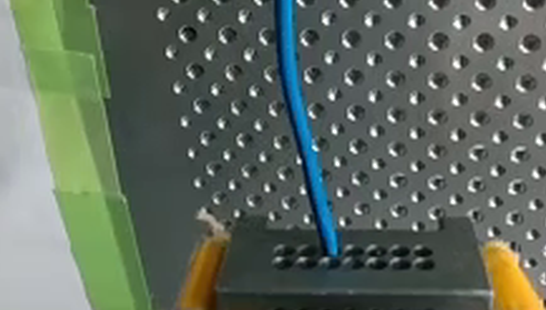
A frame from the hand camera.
Query: Can you estimate how far point [295, 220] is from point [192, 223]?
[A] 11.2 cm
[B] 6.2 cm
Result: B
Query: how far is point [132, 147] from point [127, 64] in real life
[A] 2.9 cm
[B] 5.1 cm
[C] 9.1 cm
Result: B
Query: Would you say point [18, 3] sits under 20 cm away from the camera?
[A] No
[B] Yes
Result: A
Query: Let me know the depth of point [295, 220].
[A] 11.5 cm
[B] 6.0 cm
[C] 41.9 cm
[D] 22.0 cm
Result: C
Query: So how far away from us is point [127, 64] in this picture?
[A] 77.6 cm
[B] 38.8 cm
[C] 19.4 cm
[D] 9.7 cm
Result: B
Query: Distance, point [305, 212] to point [18, 3]?
[A] 17.8 cm
[B] 31.8 cm
[C] 10.0 cm
Result: A
Query: Which is nearer to the camera, would you say: point [132, 147] or point [28, 245]?
[A] point [28, 245]
[B] point [132, 147]
Result: B
